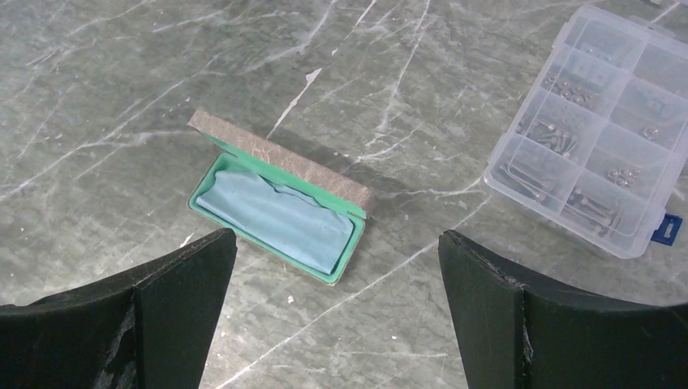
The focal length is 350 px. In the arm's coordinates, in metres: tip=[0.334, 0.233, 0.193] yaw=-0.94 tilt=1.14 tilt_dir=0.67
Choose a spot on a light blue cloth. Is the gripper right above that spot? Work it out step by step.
Light blue cloth: at (278, 215)
Going straight down, the gripper lands at: (360, 265)
Error right in the picture ~ -0.076 m
Error up in the picture ~ 0.045 m
Picture right, in the arm's axes = (cos(yaw), sin(yaw)) = (cos(-0.94), sin(-0.94)) = (0.590, -0.808)
Picture up, in the arm's axes = (-sin(yaw), cos(yaw)) = (0.808, 0.590)
Move = error right * picture right + error up * picture up = -0.076 * (0.590, -0.808) + 0.045 * (0.808, 0.590) = (-0.008, 0.088) m
Goal = tip + move = (0.334, 0.233) + (-0.008, 0.088) = (0.326, 0.321) m
Distance to move = sqrt((-0.008)**2 + 0.088**2) = 0.088 m
Lined up (within 0.02 m)? 0.088 >= 0.02, so no
